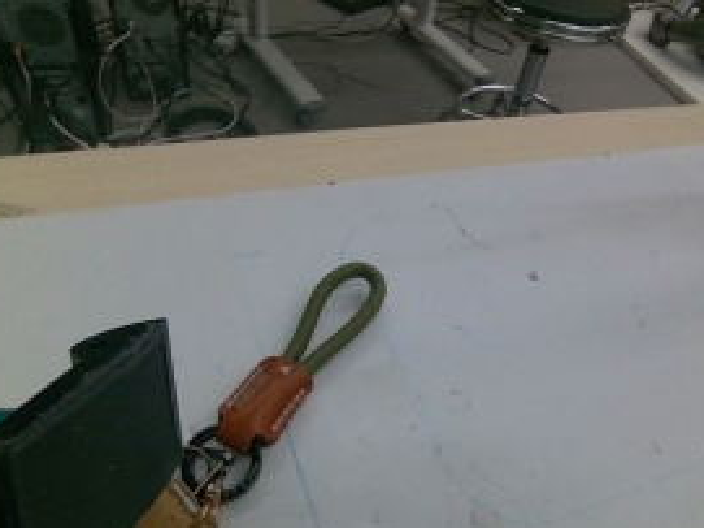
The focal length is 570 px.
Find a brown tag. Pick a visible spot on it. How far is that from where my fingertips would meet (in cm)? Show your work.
Where the fingertips would meet: pixel (437, 349), depth ≈ 11.4 cm
Brown tag: pixel (258, 409), depth ≈ 20.3 cm
Forward = object depth - fingertip depth = 20.3 - 11.4 = 8.9 cm
Right of the fingertips ≈ -5.7 cm
Down from the fingertips ≈ 2.8 cm
Total distance = sqrt(forward^2 + right^2 + down^2) = sqrt(8.9^2 + (-5.7)^2 + 2.8^2) = 10.9 cm
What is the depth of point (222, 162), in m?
0.34
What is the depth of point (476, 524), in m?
0.20
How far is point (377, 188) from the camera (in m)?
0.32
